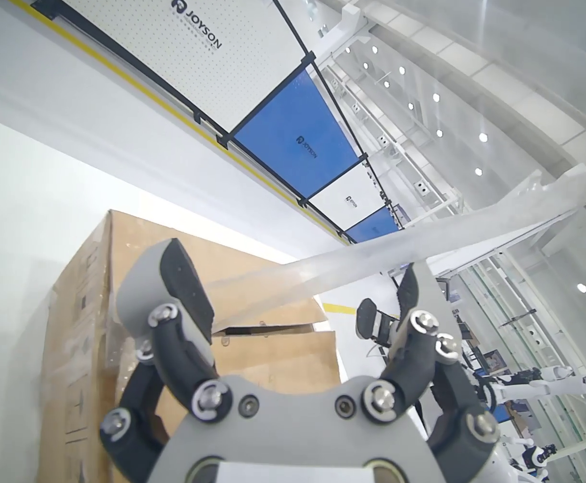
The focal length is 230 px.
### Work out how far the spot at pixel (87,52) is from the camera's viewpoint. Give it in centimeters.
141.8 centimeters.

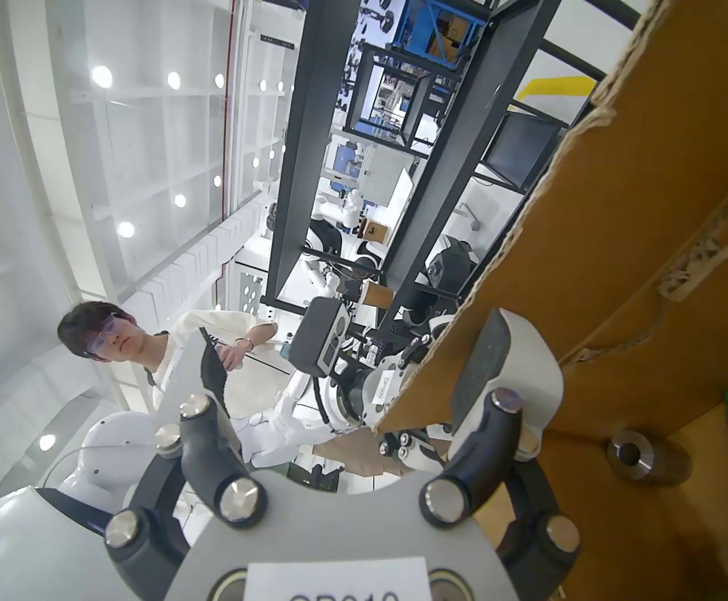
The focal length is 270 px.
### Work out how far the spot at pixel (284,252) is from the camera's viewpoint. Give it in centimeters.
69.4 centimeters.

